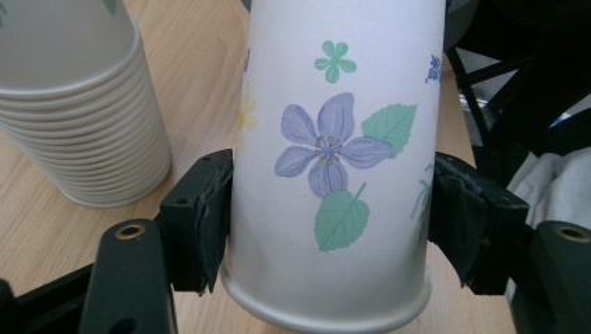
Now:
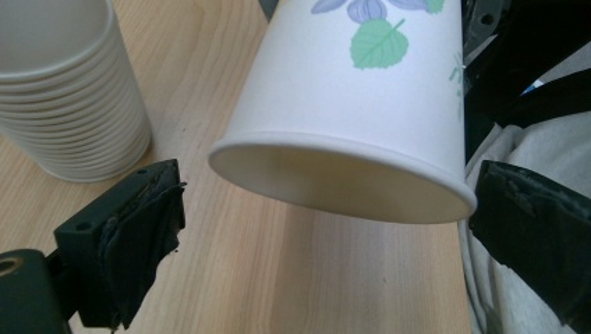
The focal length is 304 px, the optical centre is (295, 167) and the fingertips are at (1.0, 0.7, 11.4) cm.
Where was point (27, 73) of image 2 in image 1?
[50, 90]
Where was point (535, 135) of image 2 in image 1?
[580, 162]
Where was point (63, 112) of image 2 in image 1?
[84, 131]
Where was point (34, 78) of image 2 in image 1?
[56, 96]
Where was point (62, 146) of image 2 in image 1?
[81, 168]
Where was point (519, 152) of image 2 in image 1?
[563, 179]
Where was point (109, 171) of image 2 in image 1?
[128, 196]
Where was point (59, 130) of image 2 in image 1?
[79, 150]
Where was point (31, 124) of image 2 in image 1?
[52, 144]
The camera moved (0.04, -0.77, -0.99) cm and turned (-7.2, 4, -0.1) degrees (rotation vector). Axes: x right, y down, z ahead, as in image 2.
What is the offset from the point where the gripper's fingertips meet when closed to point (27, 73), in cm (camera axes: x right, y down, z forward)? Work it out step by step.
In image 1: (50, 90)
Lens distortion: small
Without the rotation = (50, 90) rotated by (7.2, -4, 0.1) degrees = (1, 41)
Disparity in y = 41 - 73 = -32 px
Pixels from centre = 41 - 167 = -126 px
Depth = (focal length * move down - pixels from centre * move ahead) / disparity = (304 * (-0.77) - (-126) * (-0.99)) / (-32) = (-234.08 - 124.74) / (-32) = -358.82 / (-32) = 11.2 cm
Right of the camera = (x - centre x) * depth / focal length = (27 - 295) * 11.2 / 304 = -9.9 cm
Down from the camera = (y - centre y) * depth / focal length = (73 - 167) * 11.2 / 304 = -3.5 cm
From the fingertips = (right, down, depth) - fingertips = (-9.9, -3.5, 11.2) - (1.0, 0.7, 11.4) = (-10.9, -4.2, -0.2) cm
Would closing now pinch that exact spot? no
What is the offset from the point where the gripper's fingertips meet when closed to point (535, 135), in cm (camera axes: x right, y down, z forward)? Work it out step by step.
In image 1: (580, 162)
Lens distortion: small
Without the rotation = (580, 162) rotated by (7.2, -4, 0.1) degrees = (545, 125)
Disparity in x = 545 - 535 = 10 px
Pixels from centre = 545 - 295 = 250 px
Depth = (focal length * move right - pixels from centre * move ahead) / disparity = (304 * 0.04 - 250 * (-0.99)) / 10 = (12.16 - (-247.5)) / 10 = 259.66 / 10 = 26.0 cm
Right of the camera ≈ 20.8 cm
Down from the camera ≈ -2.7 cm
From the fingertips = (right, down, depth) - fingertips = (20.8, -2.7, 26.0) - (1.0, 0.7, 11.4) = (19.8, -3.4, 14.6) cm
Would closing now pinch that exact spot? no
